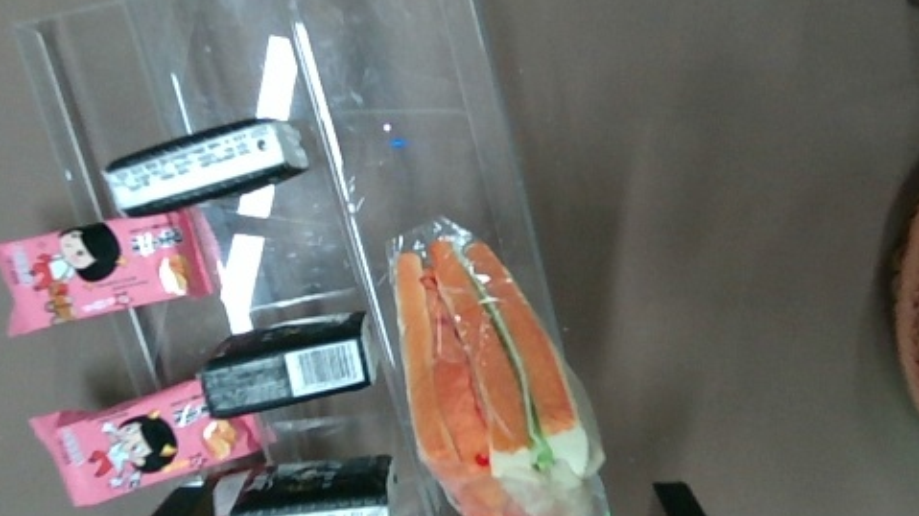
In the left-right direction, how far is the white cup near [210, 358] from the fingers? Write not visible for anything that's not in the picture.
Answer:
not visible
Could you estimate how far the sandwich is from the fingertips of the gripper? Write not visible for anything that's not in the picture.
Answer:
79 mm.
